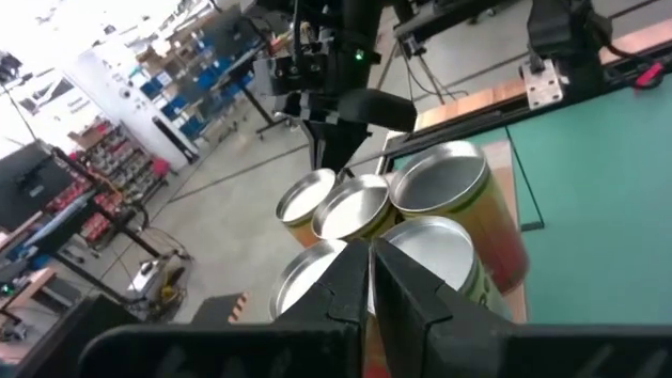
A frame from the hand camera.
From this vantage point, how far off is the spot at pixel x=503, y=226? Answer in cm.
Approximately 21.5 centimeters.
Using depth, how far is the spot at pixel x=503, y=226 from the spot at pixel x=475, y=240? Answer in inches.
I get 0.8 inches.
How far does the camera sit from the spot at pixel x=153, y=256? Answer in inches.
Approximately 133.0 inches.
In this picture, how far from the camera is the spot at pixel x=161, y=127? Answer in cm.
538.6 centimeters from the camera.
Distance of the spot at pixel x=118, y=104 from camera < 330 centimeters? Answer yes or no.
No.
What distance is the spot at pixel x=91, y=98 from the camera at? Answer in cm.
Somewhere near 490.6 centimeters.
